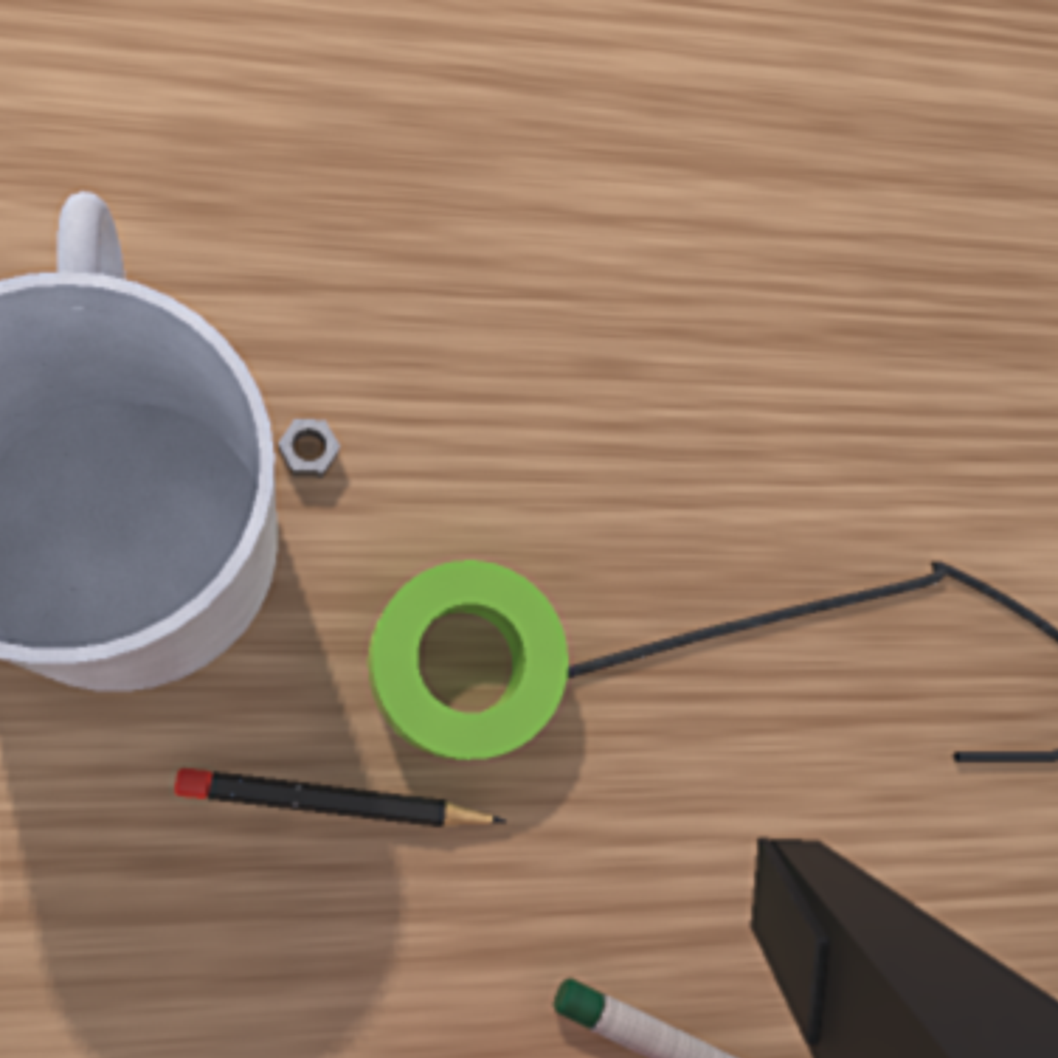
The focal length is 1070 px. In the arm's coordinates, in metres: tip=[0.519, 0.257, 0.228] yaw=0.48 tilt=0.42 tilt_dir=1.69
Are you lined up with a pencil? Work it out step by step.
Pencil: pixel (324, 800)
Where the gripper would land: (326, 812)
Gap right in the image ≈ 0.000 m
Gap up in the image ≈ 0.004 m
Image right, in the arm's axes = (cos(yaw), sin(yaw)) = (cos(0.48), sin(0.48)) = (0.887, 0.462)
Image up, in the arm's axes = (-sin(yaw), cos(yaw)) = (-0.462, 0.887)
Move = gap right * image right + gap up * image up = 0.000 * (0.887, 0.462) + 0.004 * (-0.462, 0.887) = (-0.002, 0.004) m
Target = tip + move = (0.519, 0.257) + (-0.002, 0.004) = (0.517, 0.261) m
Distance to move = sqrt((-0.002)^2 + 0.004^2) = 0.004 m
Lined up (within 0.02 m)? 0.004 < 0.02, so yes
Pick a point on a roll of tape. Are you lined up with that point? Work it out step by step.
Roll of tape: pixel (521, 637)
Where the gripper would land: (326, 812)
Gap right in the image ≈ 0.054 m
Gap up in the image ≈ 0.052 m
Image right, in the arm's axes = (cos(yaw), sin(yaw)) = (cos(0.48), sin(0.48)) = (0.887, 0.462)
Image up, in the arm's axes = (-sin(yaw), cos(yaw)) = (-0.462, 0.887)
Move = gap right * image right + gap up * image up = 0.054 * (0.887, 0.462) + 0.052 * (-0.462, 0.887) = (0.024, 0.071) m
Target = tip + move = (0.519, 0.257) + (0.024, 0.071) = (0.543, 0.328) m
Distance to move = sqrt(0.024^2 + 0.071^2) = 0.075 m
Lined up (within 0.02 m)? 0.075 >= 0.02, so no
